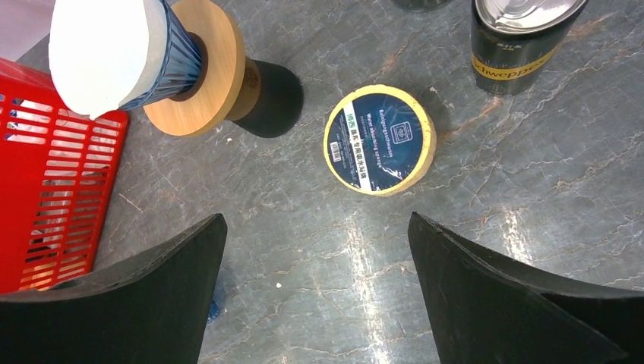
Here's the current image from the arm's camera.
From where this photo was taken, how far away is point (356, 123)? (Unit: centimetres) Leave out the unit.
32.3
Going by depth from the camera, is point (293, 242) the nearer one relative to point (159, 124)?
No
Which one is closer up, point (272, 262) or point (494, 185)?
point (494, 185)
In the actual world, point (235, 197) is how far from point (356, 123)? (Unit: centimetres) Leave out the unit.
20.6
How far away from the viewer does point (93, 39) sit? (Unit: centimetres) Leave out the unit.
21.7
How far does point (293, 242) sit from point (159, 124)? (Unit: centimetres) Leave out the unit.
19.8
